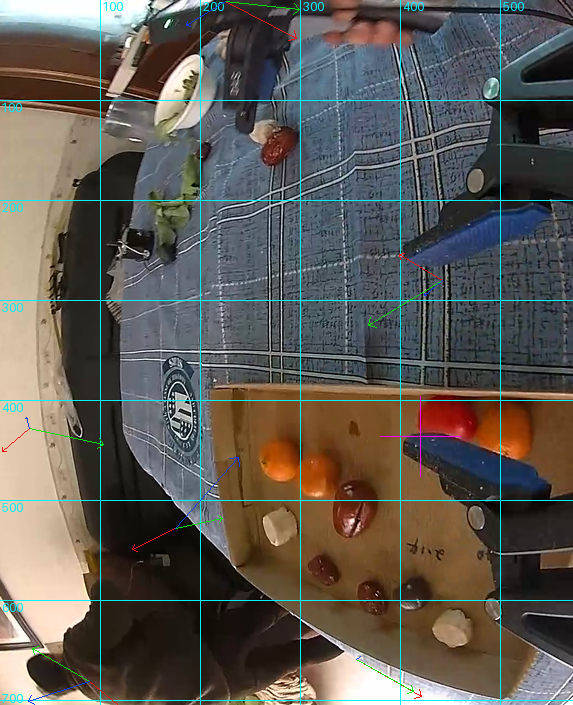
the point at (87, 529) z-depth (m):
1.400
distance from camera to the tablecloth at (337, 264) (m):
0.244
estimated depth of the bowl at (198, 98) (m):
0.381
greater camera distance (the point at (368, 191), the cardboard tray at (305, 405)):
cardboard tray at (305, 405)
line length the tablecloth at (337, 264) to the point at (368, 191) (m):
0.061
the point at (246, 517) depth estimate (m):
0.318
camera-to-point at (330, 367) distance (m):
0.250
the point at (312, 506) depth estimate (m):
0.258
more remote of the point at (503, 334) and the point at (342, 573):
point at (342, 573)
